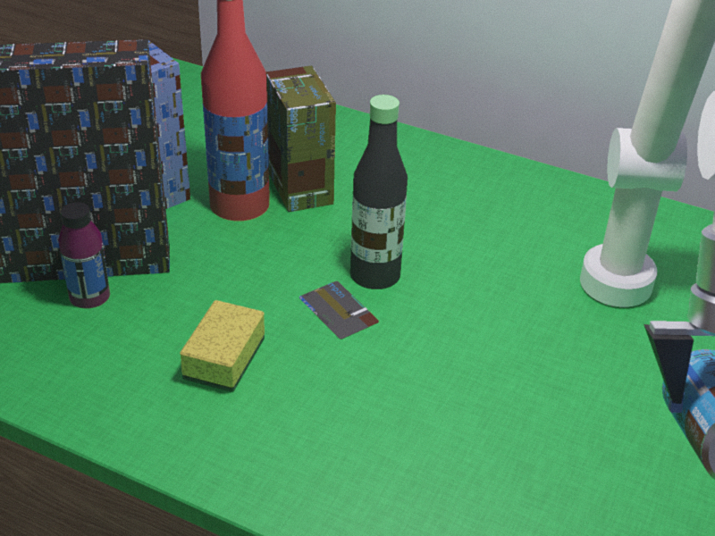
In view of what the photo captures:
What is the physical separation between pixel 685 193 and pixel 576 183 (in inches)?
8.62

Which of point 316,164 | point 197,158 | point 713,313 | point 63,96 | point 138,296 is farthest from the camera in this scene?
point 197,158

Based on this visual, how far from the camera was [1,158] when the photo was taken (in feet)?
3.588

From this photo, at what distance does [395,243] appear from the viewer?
1.175m

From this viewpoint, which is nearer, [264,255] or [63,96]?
[63,96]

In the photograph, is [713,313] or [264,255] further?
[264,255]

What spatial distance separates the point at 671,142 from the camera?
3.492 ft

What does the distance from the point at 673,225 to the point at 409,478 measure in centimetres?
54.6

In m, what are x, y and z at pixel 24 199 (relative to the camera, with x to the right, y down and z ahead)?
(-0.361, -0.074, 1.129)

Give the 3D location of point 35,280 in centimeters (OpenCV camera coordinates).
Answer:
(-37.1, 1.5, 120.0)

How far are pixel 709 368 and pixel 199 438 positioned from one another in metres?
0.486

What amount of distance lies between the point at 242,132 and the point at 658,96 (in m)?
0.475

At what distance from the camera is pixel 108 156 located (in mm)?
1110

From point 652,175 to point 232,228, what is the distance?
507 millimetres

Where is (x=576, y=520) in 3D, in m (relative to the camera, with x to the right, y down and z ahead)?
(0.202, 0.233, 0.962)

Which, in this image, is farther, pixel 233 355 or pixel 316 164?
pixel 316 164

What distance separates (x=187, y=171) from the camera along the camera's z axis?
1.307 m

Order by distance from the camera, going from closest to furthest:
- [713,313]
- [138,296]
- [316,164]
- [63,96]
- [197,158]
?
[713,313] < [63,96] < [138,296] < [316,164] < [197,158]

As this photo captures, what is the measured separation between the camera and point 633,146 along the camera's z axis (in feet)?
3.564

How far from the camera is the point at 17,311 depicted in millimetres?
1161

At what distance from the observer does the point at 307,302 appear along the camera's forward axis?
1.186m

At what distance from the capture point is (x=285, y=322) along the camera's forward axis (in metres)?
1.161

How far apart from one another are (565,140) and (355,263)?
50.5 centimetres
